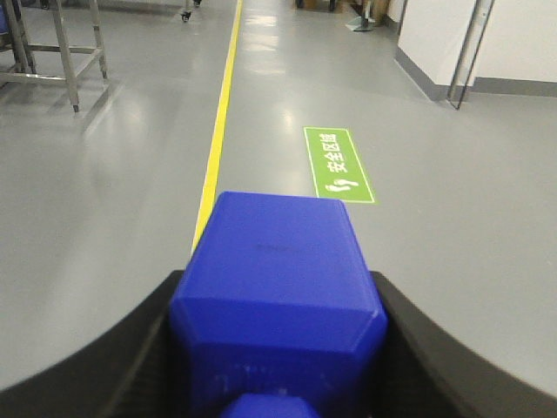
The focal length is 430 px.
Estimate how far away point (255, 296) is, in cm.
9.3
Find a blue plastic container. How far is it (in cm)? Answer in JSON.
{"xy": [277, 313], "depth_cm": 8.9}
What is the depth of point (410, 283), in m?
1.538
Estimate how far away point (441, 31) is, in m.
3.004
